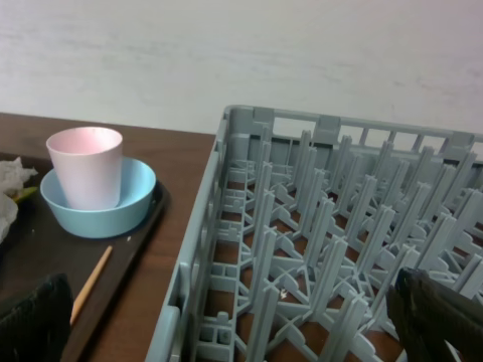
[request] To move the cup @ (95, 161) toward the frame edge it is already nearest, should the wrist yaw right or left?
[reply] Right
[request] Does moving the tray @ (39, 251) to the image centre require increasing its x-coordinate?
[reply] Yes
